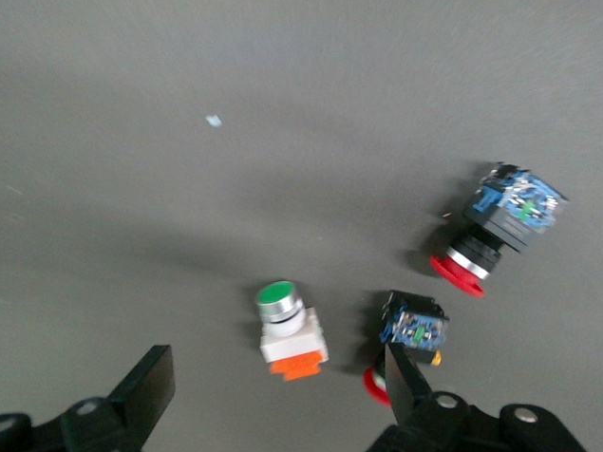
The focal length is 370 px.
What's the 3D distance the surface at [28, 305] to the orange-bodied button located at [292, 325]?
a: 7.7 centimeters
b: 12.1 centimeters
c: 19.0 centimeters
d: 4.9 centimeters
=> c
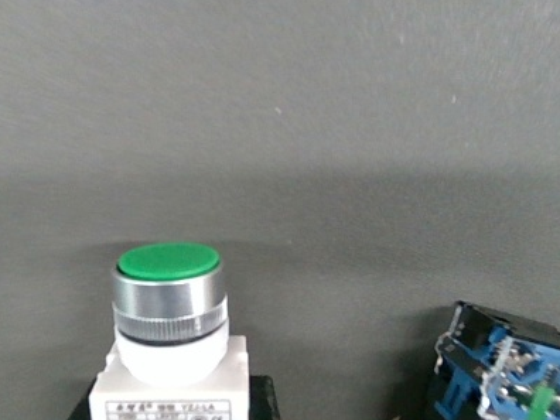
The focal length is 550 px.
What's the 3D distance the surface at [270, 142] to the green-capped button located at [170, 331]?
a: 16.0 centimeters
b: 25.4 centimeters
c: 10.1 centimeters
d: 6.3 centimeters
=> d
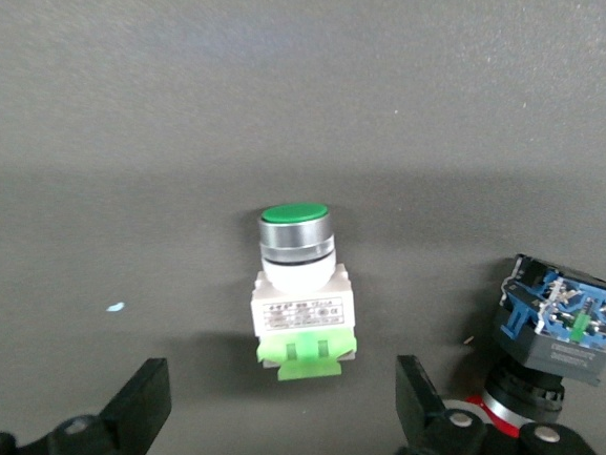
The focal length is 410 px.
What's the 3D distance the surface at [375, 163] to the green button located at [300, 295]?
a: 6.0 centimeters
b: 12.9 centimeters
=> a
